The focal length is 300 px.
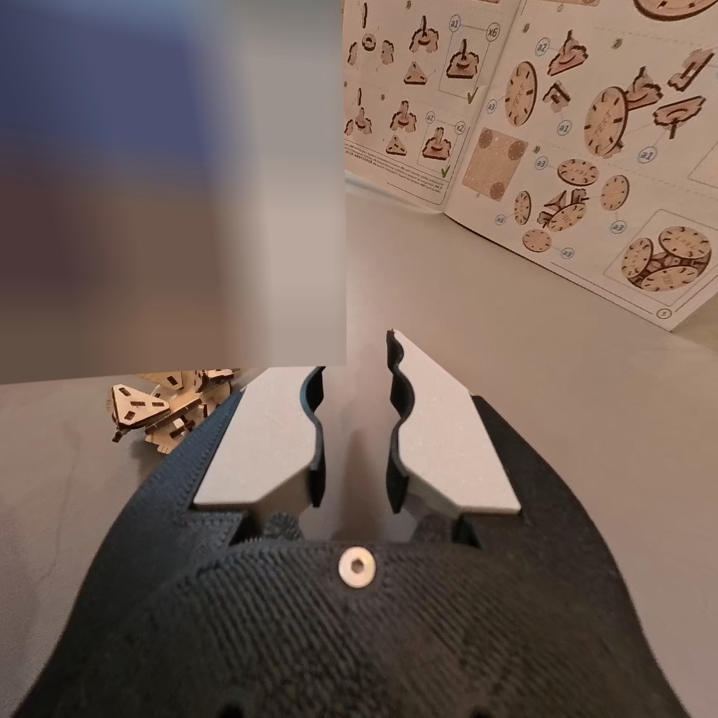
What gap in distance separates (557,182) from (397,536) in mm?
235

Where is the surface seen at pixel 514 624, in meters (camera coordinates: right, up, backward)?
(0.023, -0.039, -0.044)

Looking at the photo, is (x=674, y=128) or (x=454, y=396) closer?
(x=454, y=396)

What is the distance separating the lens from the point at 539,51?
0.178 meters

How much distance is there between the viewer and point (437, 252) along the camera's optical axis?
0.789 feet

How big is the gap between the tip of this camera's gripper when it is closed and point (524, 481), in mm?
102

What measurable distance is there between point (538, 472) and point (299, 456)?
5.6 centimetres

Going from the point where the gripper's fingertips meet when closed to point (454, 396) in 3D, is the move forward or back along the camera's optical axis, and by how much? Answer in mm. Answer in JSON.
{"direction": "back", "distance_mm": 60}

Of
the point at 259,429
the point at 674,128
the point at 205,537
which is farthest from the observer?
the point at 674,128

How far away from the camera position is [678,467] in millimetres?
148

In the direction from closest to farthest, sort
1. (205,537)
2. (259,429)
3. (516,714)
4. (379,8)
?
(516,714)
(205,537)
(259,429)
(379,8)

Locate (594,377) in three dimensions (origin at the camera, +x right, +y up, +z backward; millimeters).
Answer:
(138, -11, -176)

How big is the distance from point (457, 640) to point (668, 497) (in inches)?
6.61

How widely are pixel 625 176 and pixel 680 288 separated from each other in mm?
73

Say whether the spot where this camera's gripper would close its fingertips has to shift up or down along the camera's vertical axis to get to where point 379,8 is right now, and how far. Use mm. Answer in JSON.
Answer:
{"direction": "up", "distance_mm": 237}

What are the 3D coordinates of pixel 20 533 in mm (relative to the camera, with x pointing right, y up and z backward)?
(-180, -93, -160)

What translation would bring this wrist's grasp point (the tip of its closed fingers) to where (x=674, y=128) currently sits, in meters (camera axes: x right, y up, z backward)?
(0.163, 0.104, -0.003)

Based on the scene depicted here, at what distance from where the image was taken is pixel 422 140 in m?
0.243

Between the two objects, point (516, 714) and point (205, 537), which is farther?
point (205, 537)

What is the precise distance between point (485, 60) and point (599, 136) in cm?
8.9

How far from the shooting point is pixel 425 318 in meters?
0.209

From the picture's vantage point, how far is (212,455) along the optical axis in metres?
0.073

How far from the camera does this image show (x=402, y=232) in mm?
258

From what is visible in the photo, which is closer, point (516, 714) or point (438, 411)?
point (516, 714)

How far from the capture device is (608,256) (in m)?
0.193

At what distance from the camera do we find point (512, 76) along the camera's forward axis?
192mm

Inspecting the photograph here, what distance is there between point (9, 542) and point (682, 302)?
39.6 centimetres
